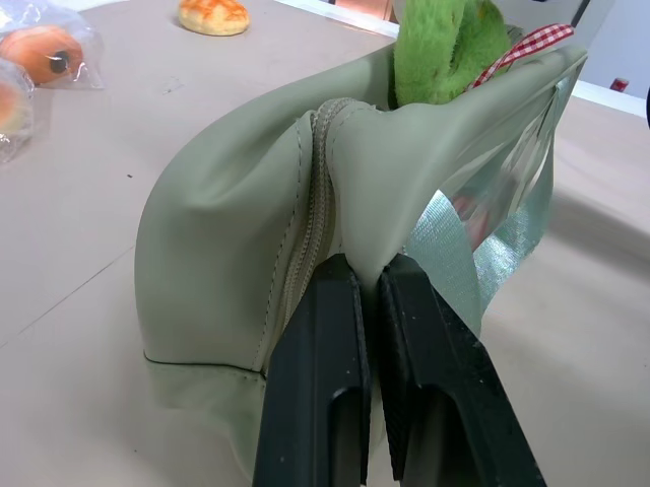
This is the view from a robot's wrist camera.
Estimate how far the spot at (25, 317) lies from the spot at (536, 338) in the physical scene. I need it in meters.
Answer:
0.301 m
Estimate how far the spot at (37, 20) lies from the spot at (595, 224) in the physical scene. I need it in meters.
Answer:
0.589 m
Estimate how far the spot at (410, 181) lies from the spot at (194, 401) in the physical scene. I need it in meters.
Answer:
0.108 m
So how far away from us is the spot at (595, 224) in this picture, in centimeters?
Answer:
36.6 cm
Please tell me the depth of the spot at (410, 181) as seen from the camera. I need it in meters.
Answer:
0.090 m
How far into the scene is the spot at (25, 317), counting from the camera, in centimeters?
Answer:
21.4 cm
